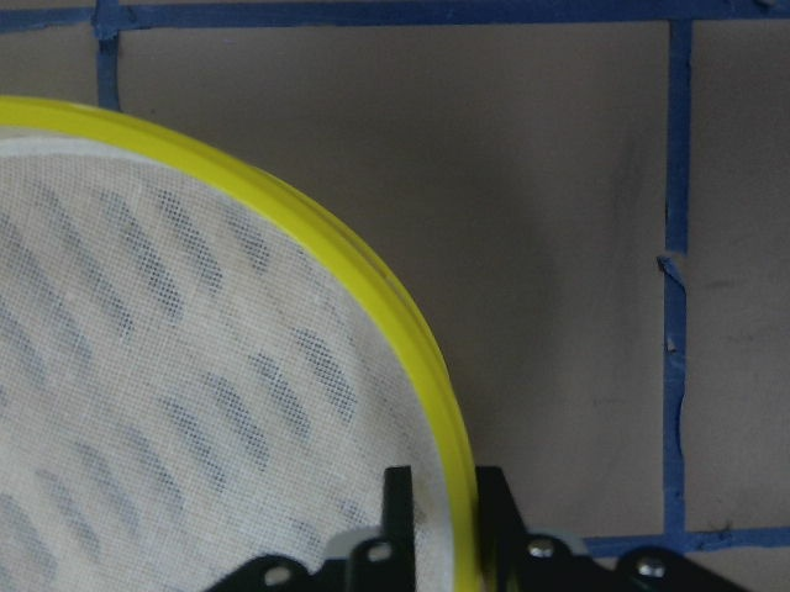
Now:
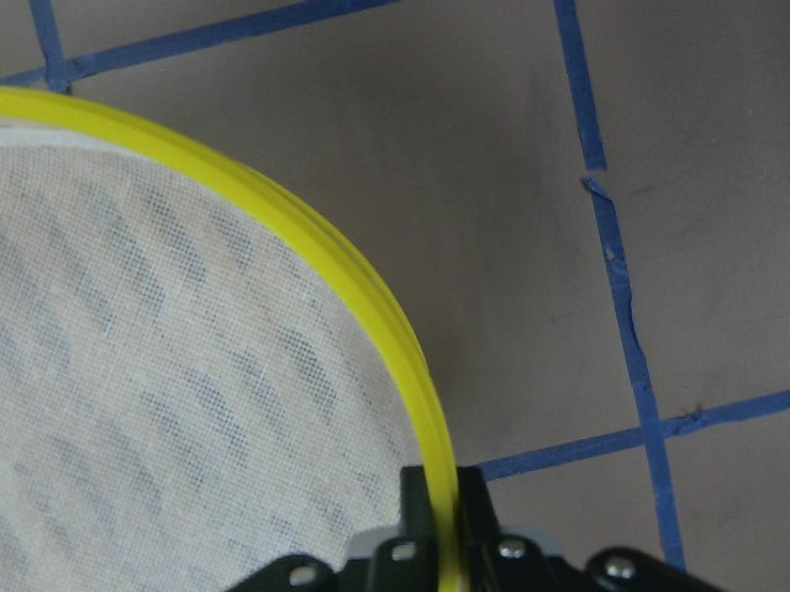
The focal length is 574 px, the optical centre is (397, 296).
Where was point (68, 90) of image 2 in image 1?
[115, 41]
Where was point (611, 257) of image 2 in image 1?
[671, 348]
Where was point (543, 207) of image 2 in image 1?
[611, 280]
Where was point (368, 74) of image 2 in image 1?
[454, 96]
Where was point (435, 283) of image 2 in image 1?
[477, 337]
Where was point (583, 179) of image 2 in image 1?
[660, 258]
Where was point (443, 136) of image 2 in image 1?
[521, 180]
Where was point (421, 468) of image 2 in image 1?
moved
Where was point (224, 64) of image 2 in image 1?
[297, 50]
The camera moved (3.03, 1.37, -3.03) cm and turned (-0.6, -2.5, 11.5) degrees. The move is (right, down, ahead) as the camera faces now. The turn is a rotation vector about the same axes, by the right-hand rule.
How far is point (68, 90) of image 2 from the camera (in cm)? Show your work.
In image 1: (115, 41)
Lens distortion: small
Without the rotation = (115, 41) rotated by (0.6, 2.5, -11.5) degrees = (100, 97)
Disparity in x = 100 - 68 = 32 px
Pixels from centre = 100 - 397 = -297 px
Depth = (focal length * move right - pixels from centre * move ahead) / disparity = (574 * 3.03 - (-297) * (-3.03)) / 32 = (1739.22 - 899.91) / 32 = 839.31 / 32 = 26.2 cm
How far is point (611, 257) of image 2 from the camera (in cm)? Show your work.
In image 1: (671, 348)
Lens distortion: small
Without the rotation = (671, 348) rotated by (0.6, 2.5, -11.5) degrees = (707, 284)
Disparity in x = 707 - 611 = 96 px
Pixels from centre = 707 - 397 = 310 px
Depth = (focal length * move right - pixels from centre * move ahead) / disparity = (574 * 3.03 - 310 * (-3.03)) / 96 = (1739.22 - (-939.3)) / 96 = 2678.52 / 96 = 27.9 cm
